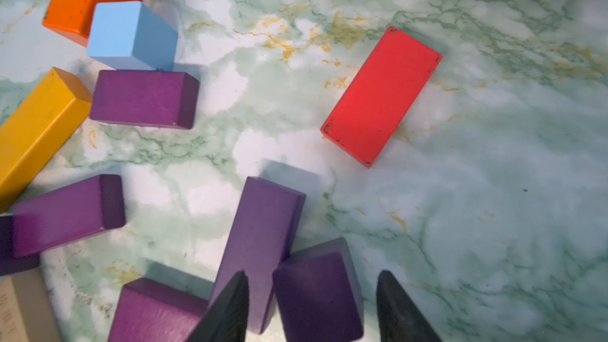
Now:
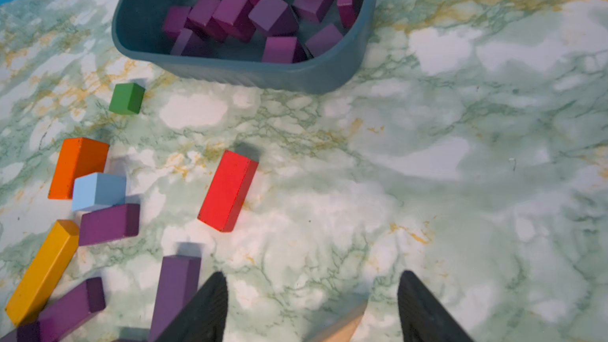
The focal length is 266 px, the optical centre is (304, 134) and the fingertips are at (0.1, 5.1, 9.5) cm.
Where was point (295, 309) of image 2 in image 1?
[478, 323]
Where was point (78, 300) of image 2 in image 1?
[81, 202]
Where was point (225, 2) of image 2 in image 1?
out of view
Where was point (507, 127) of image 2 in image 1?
out of view
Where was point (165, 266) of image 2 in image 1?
[249, 193]
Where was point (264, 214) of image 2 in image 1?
[434, 156]
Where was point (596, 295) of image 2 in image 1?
out of view
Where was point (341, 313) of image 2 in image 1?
out of view
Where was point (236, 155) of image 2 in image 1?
[414, 43]
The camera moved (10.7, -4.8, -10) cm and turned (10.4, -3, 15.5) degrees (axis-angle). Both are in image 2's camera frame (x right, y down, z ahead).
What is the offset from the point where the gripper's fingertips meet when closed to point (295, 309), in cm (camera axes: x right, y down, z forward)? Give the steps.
Match in image 1: (478, 323)
Lens distortion: small
With the camera's turn undone = (478, 323) rotated by (-10.4, 3, -15.5) degrees = (588, 347)
Disparity in x = 588 - 295 = 293 px
Pixels from centre = 588 - 304 = 284 px
Depth = (focal length × move right - pixels from centre × move ahead) / disparity = (266 × 10.7 - 284 × (-10)) / 293 = (2846.2 - (-2840)) / 293 = 5686.2 / 293 = 19.4 cm
Right of the camera ≈ -0.7 cm
Down from the camera ≈ 11.9 cm
From the fingertips = (right, down, depth) - fingertips = (-0.7, 11.9, 19.4) - (0.1, 5.1, 9.5) = (-0.8, 6.8, 9.9) cm
Between the fingers? no
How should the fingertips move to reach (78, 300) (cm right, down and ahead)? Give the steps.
Match in image 1: (81, 202)
Lens distortion: small
With the camera's turn undone = (81, 202) rotated by (-10.4, 3, -15.5) degrees = (119, 312)
Disparity in x = 119 - 78 = 41 px
Pixels from centre = 119 - 304 = -185 px
Depth = (focal length × move right - pixels from centre × move ahead) / disparity = (266 × 10.7 - (-185) × (-10)) / 41 = (2846.2 - 1850) / 41 = 996.2 / 41 = 24.3 cm
Right of the camera ≈ -20.8 cm
Down from the camera ≈ 14.1 cm
From the fingertips = (right, down, depth) - fingertips = (-20.8, 14.1, 24.3) - (0.1, 5.1, 9.5) = (-20.9, 9.0, 14.8) cm
Between the fingers? no
